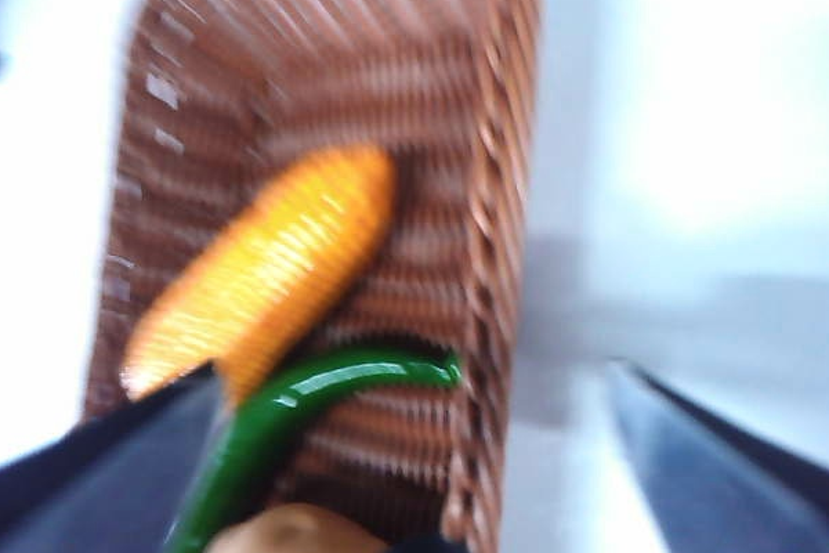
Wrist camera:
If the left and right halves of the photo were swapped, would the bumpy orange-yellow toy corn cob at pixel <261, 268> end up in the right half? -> yes
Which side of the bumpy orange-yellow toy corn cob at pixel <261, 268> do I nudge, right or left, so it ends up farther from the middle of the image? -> right
